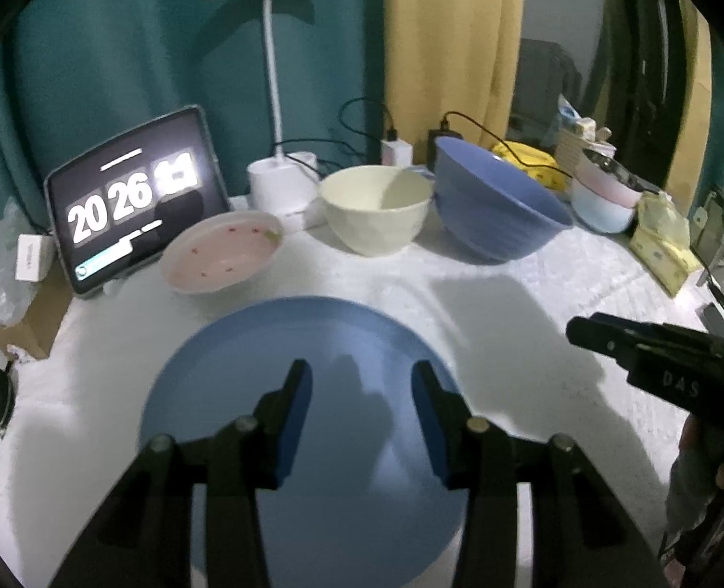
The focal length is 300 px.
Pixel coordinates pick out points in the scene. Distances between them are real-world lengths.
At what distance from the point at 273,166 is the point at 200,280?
0.185 meters

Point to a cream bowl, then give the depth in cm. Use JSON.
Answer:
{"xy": [374, 216], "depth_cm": 25.6}

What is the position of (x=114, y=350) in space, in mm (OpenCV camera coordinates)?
(-249, 57, 217)

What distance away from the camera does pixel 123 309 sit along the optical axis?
10.10 inches

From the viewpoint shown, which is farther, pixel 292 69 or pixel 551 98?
pixel 551 98

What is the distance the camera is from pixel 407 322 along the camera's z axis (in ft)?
0.815

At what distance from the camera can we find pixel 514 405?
18.6cm

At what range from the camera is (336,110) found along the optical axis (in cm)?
37.9

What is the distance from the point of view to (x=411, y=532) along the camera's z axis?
12.5 centimetres

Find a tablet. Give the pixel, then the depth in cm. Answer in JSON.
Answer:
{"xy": [135, 201], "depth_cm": 27.6}

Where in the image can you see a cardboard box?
[29, 319]

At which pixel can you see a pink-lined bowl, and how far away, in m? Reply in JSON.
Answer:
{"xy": [221, 259], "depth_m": 0.288}

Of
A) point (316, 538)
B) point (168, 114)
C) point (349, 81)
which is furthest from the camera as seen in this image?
point (349, 81)

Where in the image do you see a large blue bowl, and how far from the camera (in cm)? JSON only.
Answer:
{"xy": [496, 210], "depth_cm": 22.1}

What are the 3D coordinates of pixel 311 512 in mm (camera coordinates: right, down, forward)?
(-29, 129, 138)

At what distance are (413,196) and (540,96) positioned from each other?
2.469 ft

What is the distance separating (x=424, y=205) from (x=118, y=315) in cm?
35.0

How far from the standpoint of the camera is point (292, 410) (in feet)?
0.296

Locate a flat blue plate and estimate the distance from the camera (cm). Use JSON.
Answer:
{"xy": [308, 350], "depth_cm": 20.9}

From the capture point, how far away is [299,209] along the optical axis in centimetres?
36.8

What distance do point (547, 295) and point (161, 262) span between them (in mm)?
377

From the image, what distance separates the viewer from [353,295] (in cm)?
27.2

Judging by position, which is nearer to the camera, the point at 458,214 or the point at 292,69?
the point at 458,214
